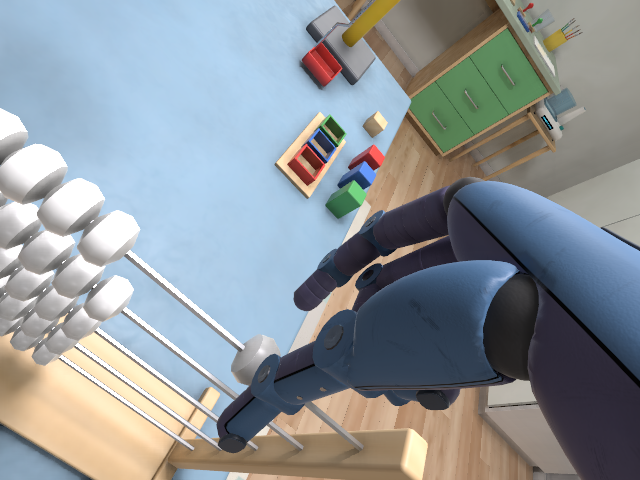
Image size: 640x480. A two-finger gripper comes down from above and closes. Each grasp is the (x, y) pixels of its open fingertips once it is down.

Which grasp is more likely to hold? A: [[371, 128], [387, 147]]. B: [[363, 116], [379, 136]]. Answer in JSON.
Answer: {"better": "B", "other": "finger_hits_object"}

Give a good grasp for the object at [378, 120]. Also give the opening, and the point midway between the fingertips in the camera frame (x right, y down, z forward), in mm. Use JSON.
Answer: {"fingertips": [[363, 117], [380, 136]], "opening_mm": 59, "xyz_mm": [116, -253, 889]}

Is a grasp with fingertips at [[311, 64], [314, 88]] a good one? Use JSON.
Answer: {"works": true}

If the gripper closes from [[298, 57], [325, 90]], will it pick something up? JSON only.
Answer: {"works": true}

